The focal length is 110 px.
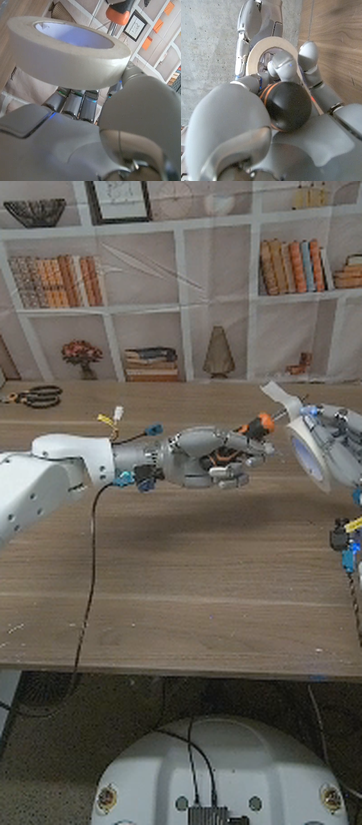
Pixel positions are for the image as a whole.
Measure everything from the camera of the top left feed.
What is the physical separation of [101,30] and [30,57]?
1.892 ft

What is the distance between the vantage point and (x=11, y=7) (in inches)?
12.06

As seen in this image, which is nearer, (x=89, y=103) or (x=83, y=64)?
(x=83, y=64)

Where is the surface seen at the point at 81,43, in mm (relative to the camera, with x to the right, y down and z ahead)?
(-12, -58, 151)

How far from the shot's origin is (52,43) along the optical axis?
74 mm

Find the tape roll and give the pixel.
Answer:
(64, 45)

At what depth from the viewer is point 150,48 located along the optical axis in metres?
0.655

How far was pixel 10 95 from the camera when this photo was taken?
577mm

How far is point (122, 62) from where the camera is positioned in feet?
0.294

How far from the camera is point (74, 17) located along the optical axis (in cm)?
54.5

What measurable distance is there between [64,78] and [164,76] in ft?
2.702

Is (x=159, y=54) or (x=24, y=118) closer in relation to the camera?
(x=24, y=118)

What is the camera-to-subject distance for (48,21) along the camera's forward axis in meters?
0.122

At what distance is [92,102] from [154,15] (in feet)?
2.314

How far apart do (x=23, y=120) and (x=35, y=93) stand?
59.4 cm

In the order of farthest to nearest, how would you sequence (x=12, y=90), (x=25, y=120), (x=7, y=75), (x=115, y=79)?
1. (x=12, y=90)
2. (x=7, y=75)
3. (x=115, y=79)
4. (x=25, y=120)

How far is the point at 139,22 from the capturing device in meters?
0.606

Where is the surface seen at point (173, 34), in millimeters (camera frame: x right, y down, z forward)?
(483, -301, 658)
